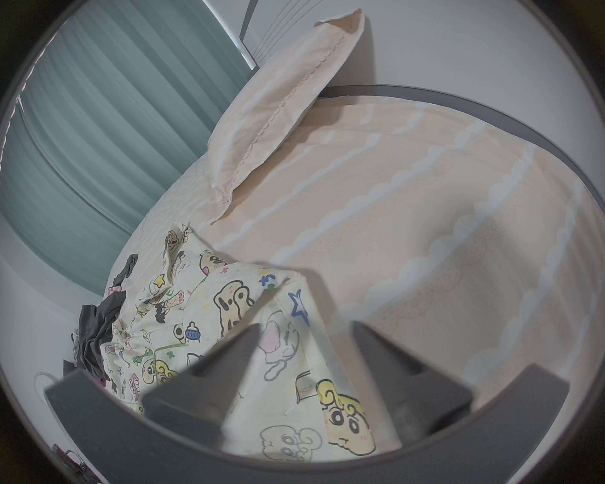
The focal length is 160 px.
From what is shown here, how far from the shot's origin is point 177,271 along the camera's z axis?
196mm

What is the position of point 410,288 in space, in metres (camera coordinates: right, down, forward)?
(0.073, 0.031, 0.095)

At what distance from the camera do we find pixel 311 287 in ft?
0.414

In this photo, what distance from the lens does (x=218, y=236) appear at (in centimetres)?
22.0

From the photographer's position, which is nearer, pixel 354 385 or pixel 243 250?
pixel 354 385

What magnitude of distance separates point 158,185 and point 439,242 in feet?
5.401

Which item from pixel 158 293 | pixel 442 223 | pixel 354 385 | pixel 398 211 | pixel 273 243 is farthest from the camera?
pixel 158 293

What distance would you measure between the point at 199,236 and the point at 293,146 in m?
0.226

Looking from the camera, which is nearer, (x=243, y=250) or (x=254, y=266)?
(x=254, y=266)

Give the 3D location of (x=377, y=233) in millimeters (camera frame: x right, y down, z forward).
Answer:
(62, -8, 126)

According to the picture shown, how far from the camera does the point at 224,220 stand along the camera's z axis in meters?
0.236

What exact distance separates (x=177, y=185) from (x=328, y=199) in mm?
890

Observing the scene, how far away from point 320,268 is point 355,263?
0.028 meters

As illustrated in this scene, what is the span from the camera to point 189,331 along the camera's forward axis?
0.400 feet

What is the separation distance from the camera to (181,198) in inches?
18.18

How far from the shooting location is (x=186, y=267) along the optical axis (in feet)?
0.621

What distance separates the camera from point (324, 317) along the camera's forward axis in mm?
111

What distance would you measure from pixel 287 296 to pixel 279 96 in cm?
29.0

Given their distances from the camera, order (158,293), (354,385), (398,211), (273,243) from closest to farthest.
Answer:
(354,385) < (398,211) < (273,243) < (158,293)

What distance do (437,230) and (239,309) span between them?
164 millimetres

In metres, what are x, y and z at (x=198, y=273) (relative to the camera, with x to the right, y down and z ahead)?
(-0.120, 0.037, 0.170)

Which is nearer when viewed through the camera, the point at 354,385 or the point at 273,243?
the point at 354,385

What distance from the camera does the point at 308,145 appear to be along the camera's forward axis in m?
0.253
